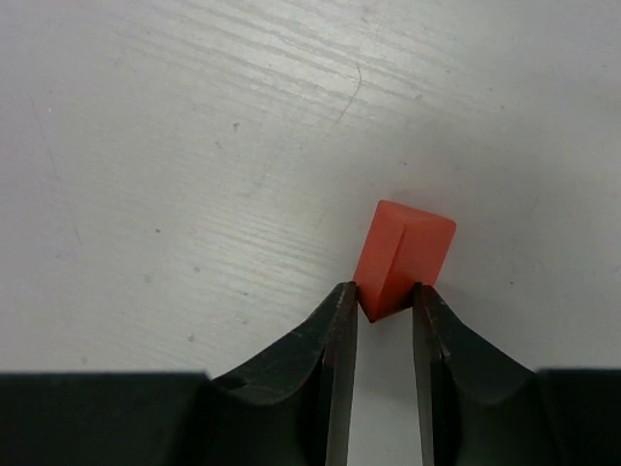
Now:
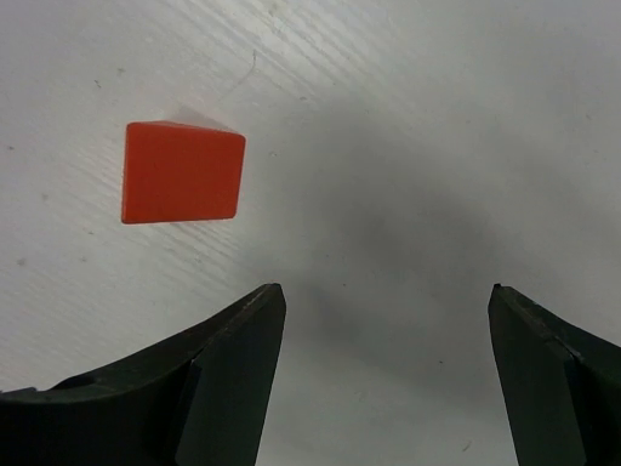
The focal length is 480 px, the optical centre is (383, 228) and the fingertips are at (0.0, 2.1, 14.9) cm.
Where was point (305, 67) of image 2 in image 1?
[411, 63]
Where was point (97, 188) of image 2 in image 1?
[242, 248]
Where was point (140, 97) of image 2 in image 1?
[259, 146]
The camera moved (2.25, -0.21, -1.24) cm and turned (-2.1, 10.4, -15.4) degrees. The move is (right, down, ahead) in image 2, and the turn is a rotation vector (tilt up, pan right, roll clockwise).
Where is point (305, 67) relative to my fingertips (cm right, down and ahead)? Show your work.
Match in image 1: (411, 63)
Lens distortion: small
Corrected for the turn = (411, 63) rotated by (2.1, -10.4, 15.4) degrees = (370, 46)
Parallax in x = 370 − 305 = 65 px
Pixels from centre = 370 − 383 = -13 px
Depth = (focal length × move right − pixels from centre × move ahead) ÷ parallax = (480 × 2.25 − (-13) × (-1.24)) ÷ 65 = (1080 − 16.12) ÷ 65 = 1063.88 ÷ 65 = 16.4 cm
Right of the camera = (x − centre x) × depth ÷ focal length = (305 − 383) × 16.4 ÷ 480 = -2.7 cm
Down from the camera = (y − centre y) × depth ÷ focal length = (67 − 228) × 16.4 ÷ 480 = -5.5 cm
Offset = (right, down, depth) − fingertips = (-2.7, -5.5, 16.4) − (0.0, 2.1, 14.9) = (-2.7, -7.6, 1.5) cm
Would the fingertips close on that exact spot? no
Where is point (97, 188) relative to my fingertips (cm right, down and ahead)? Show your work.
Match in image 1: (242, 248)
Lens distortion: small
Corrected for the turn = (242, 248) rotated by (2.1, -10.4, 15.4) degrees = (144, 178)
Parallax in x = 144 − 97 = 47 px
Pixels from centre = 144 − 383 = -239 px
Depth = (focal length × move right − pixels from centre × move ahead) ÷ parallax = (480 × 2.25 − (-239) × (-1.24)) ÷ 47 = (1080 − 296.36) ÷ 47 = 783.64 ÷ 47 = 16.7 cm
Right of the camera = (x − centre x) × depth ÷ focal length = (97 − 383) × 16.7 ÷ 480 = -10.0 cm
Down from the camera = (y − centre y) × depth ÷ focal length = (188 − 228) × 16.7 ÷ 480 = -1.4 cm
Offset = (right, down, depth) − fingertips = (-10.0, -1.4, 16.7) − (0.0, 2.1, 14.9) = (-10.0, -3.5, 1.8) cm
Would the fingertips close on that exact spot? no
